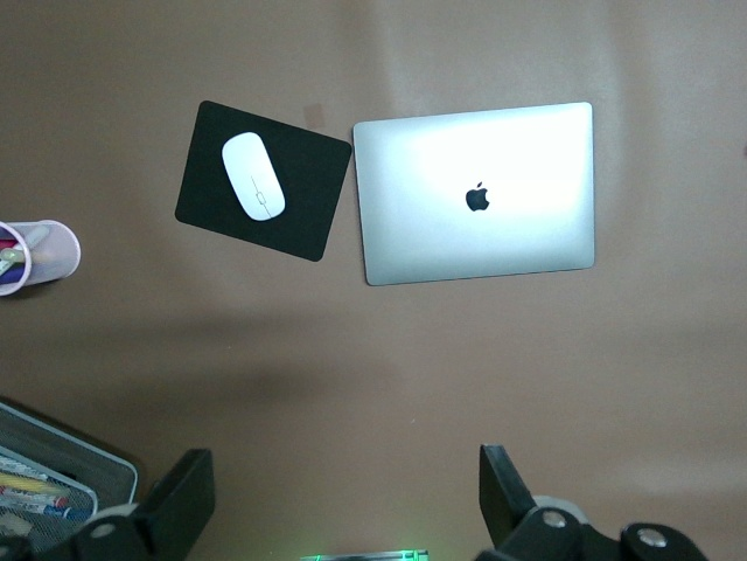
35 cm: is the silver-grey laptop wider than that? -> No.
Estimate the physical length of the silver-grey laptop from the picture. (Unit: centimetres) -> 30.2 cm.
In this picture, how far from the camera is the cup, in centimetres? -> 58.5 cm.
